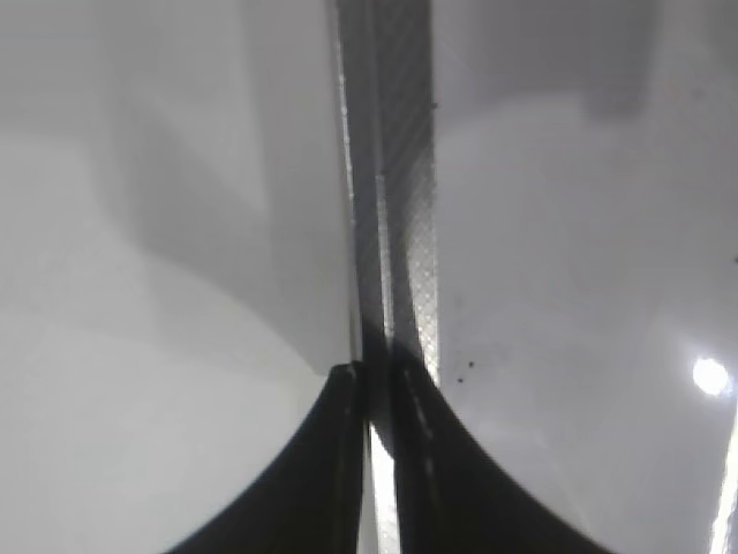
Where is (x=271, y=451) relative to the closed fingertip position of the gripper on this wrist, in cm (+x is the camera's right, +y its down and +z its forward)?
(-2.4, 0.7, 0.6)

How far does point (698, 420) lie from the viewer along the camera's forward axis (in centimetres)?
13.2

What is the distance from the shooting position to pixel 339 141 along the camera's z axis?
0.326ft

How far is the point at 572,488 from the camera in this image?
136 mm

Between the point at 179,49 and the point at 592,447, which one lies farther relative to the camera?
the point at 592,447

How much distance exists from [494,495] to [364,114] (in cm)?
6.2

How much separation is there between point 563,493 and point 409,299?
67 millimetres

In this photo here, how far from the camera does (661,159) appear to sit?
10.7 cm

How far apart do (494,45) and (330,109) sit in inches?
1.15

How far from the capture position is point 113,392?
0.381 feet

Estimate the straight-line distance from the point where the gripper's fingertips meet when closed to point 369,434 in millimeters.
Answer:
4

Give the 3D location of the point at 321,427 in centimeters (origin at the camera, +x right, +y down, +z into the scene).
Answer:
(-0.8, 2.7, 9.0)

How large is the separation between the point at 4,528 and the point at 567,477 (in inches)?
4.97

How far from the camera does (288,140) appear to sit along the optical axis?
0.099m

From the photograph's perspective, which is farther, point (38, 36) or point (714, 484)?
point (714, 484)

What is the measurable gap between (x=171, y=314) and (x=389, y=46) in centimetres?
6.5

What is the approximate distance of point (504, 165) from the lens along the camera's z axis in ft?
0.341

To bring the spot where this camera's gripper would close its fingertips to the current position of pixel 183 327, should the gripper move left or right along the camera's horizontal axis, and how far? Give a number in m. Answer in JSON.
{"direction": "left", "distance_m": 0.039}

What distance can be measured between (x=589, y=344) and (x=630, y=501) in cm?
4.8

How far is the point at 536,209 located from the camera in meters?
0.108

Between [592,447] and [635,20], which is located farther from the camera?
[592,447]

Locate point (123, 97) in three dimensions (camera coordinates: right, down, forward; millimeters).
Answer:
(-41, -27, 96)

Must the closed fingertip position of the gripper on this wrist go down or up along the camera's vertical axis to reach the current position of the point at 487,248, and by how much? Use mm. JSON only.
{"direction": "up", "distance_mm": 37}

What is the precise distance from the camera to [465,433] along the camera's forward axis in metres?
0.090

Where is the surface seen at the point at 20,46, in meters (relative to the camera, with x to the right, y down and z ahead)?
(-0.056, -0.034, 0.091)
